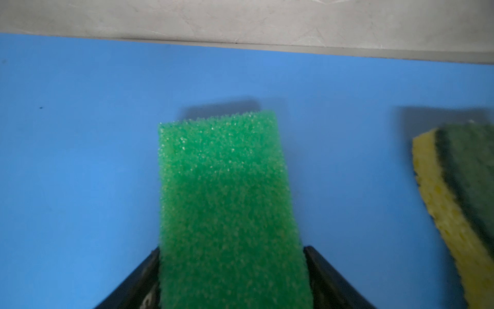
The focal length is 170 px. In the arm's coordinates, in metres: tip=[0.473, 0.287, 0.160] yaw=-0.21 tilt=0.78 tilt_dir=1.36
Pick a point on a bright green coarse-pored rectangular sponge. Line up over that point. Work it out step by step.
Bright green coarse-pored rectangular sponge: pixel (227, 200)
Where the gripper would land: (234, 253)
Error right in the picture ≈ -0.003 m
Error up in the picture ≈ 0.025 m
Picture right, in the arm's axes = (cos(yaw), sin(yaw)) = (cos(-0.21), sin(-0.21)) = (0.978, -0.208)
Picture up, in the arm's axes = (-sin(yaw), cos(yaw)) = (0.208, 0.978)
Move = error right × picture right + error up × picture up = -0.003 × (0.978, -0.208) + 0.025 × (0.208, 0.978) = (0.002, 0.025) m
Target = tip + move = (0.473, 0.287) + (0.002, 0.025) = (0.475, 0.312) m
Distance to move = √(0.002² + 0.025²) = 0.025 m
Lined up before the move (within 0.02 m)? 0.025 ≥ 0.02, so no
